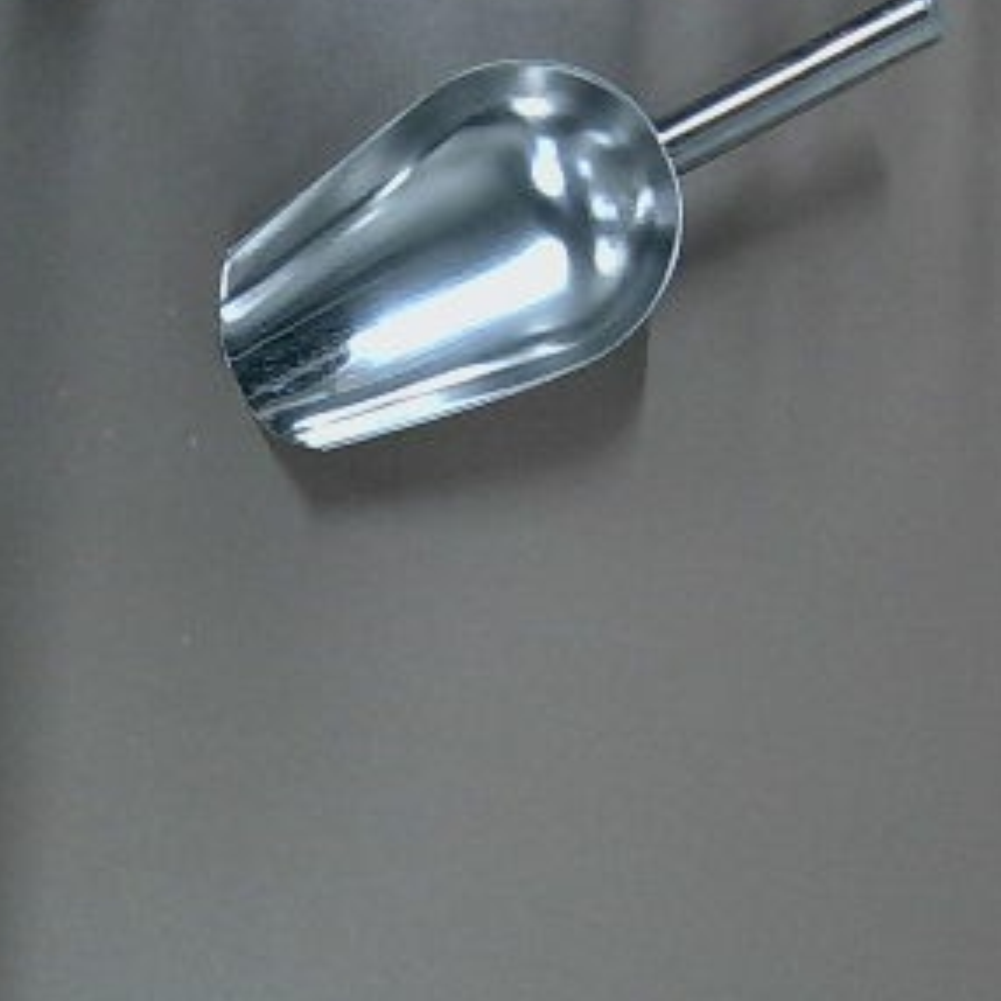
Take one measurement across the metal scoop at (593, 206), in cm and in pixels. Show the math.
True span ≈ 8.8 cm
Edge pixels: (488, 66), (660, 295)
Span in the image = √((660 − 488)² + (295 − 66)²) = 286 px
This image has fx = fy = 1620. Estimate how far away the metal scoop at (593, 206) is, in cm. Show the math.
Depth = focal length × true span / span in the image = 1620 × 8.8 / 286 = 49.8 cm
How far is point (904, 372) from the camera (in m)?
0.536
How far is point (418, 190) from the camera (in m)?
0.498
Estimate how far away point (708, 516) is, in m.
0.526
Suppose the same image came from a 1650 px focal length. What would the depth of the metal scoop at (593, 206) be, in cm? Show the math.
Depth = focal length × true span / span in the image = 1650 × 8.8 / 286 = 50.8 cm
